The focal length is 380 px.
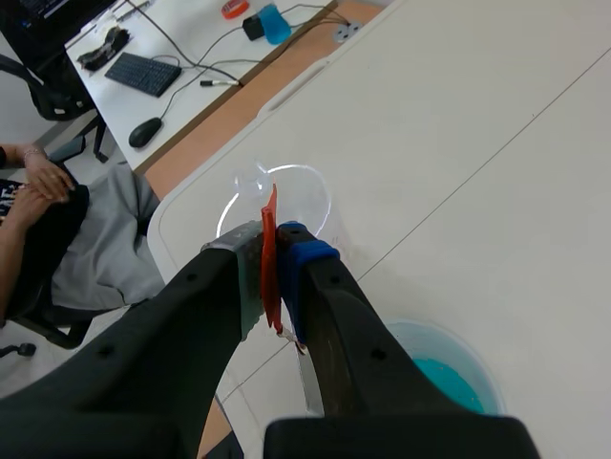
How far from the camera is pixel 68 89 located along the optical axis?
2.220 metres

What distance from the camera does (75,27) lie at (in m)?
1.147

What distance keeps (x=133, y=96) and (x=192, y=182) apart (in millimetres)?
879

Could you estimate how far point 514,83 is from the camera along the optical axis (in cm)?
35.6

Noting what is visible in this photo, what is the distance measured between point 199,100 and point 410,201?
81.6cm

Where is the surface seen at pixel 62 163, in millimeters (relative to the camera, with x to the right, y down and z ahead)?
(-865, -225, 1285)

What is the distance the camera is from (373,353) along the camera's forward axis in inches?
2.64

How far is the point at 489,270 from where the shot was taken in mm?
281

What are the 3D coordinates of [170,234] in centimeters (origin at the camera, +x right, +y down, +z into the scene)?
(-16.4, 0.8, 43.6)

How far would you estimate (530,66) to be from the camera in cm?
35.8

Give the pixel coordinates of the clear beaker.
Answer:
(286,204)

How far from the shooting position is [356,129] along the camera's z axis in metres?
0.407

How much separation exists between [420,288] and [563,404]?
11.4 cm

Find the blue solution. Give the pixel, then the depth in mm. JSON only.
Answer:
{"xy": [451, 379], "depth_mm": 230}

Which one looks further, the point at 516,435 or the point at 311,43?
the point at 311,43

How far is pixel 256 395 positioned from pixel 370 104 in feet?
1.041

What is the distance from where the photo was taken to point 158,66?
1160 mm

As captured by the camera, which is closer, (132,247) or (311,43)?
(311,43)

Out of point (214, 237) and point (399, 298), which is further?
point (214, 237)
